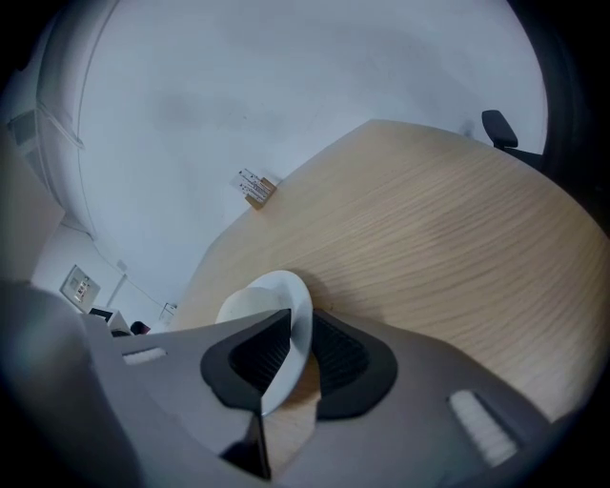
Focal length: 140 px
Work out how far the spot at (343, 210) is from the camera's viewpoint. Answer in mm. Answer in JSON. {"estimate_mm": 162}
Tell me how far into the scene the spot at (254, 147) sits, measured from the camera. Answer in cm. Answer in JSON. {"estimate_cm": 40.5}
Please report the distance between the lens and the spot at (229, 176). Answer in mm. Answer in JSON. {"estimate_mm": 477}
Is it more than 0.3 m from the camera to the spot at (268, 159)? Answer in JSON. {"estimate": true}
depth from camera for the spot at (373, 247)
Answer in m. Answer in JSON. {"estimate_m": 0.109}
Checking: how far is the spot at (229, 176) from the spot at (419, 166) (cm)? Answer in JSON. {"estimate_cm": 56.3}
